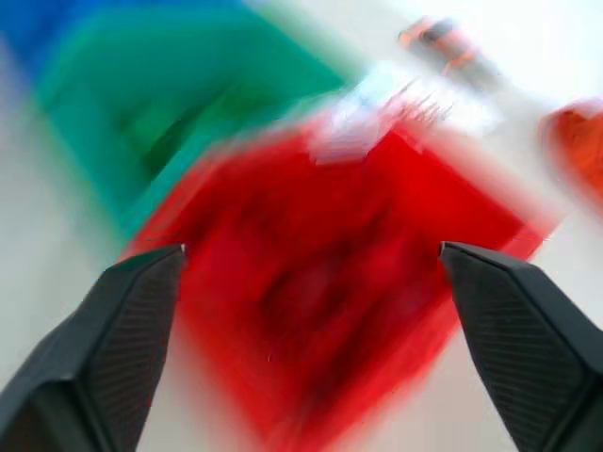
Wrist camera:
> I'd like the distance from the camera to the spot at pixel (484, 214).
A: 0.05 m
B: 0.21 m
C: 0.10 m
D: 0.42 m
B: 0.21 m
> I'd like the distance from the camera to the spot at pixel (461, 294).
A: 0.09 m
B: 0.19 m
A: 0.09 m
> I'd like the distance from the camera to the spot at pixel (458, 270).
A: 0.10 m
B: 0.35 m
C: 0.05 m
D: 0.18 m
A: 0.10 m
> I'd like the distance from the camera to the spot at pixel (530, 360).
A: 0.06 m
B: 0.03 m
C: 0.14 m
A: 0.06 m
